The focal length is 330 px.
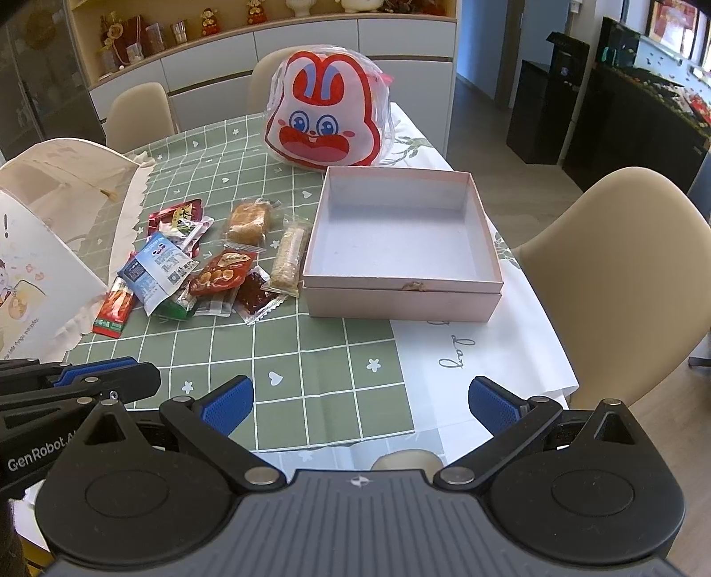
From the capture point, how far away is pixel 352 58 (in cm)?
37.6

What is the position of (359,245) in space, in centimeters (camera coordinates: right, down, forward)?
(-0.1, -7.1, 42.2)

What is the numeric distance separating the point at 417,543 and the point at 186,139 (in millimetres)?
815

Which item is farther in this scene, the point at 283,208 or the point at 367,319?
the point at 283,208

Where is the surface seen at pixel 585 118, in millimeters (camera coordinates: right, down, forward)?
(1491, -1208, 1568)

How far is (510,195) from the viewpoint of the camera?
1747 mm

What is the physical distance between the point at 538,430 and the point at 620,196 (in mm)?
649

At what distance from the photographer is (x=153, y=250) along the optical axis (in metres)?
0.38

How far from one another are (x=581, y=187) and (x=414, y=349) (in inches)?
89.60

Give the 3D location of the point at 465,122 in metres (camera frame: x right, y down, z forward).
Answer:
(0.862, -1.456, 2.329)

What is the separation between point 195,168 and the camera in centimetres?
57.1

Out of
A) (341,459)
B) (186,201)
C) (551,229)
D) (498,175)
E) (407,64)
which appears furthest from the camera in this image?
(498,175)

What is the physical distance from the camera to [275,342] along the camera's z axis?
341 millimetres

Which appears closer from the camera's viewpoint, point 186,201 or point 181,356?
point 181,356

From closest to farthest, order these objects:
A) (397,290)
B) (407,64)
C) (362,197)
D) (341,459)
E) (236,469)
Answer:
(236,469) → (341,459) → (397,290) → (362,197) → (407,64)

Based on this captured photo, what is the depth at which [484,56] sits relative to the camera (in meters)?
2.40

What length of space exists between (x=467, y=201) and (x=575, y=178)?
2134 mm

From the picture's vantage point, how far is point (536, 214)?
5.423 feet

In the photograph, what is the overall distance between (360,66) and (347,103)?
0.06m

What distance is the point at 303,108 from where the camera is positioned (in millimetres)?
442

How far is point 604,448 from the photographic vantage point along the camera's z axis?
0.177 feet

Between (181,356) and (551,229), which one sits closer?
(181,356)

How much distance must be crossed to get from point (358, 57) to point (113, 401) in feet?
1.61
